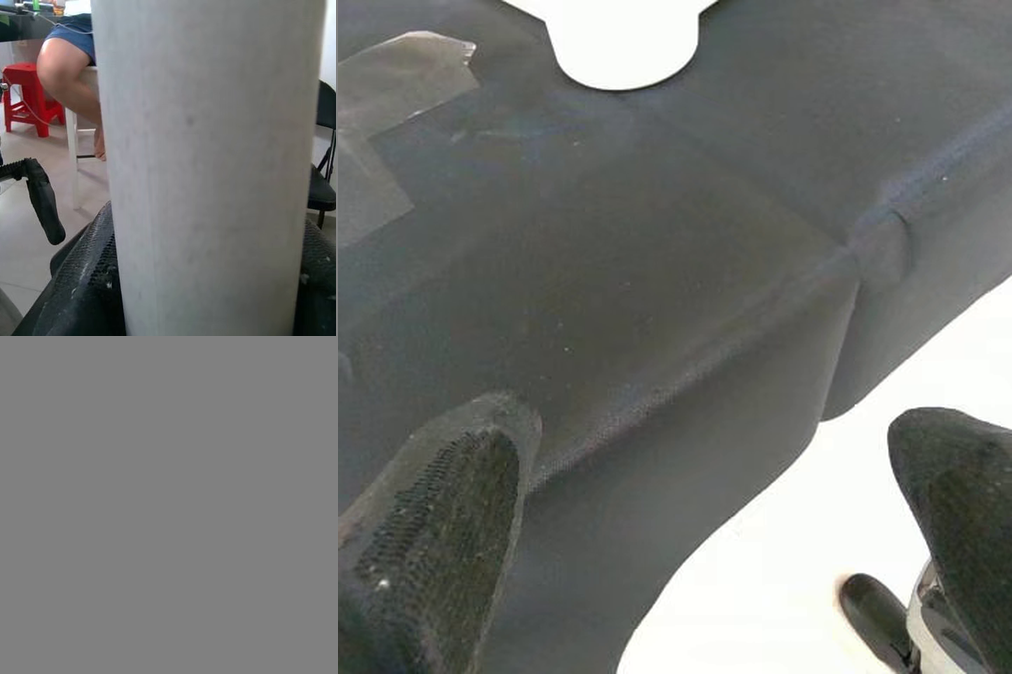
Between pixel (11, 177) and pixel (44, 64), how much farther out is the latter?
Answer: 70.7 cm
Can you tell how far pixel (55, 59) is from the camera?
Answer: 93.1 cm
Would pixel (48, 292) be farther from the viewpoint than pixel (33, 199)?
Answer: no
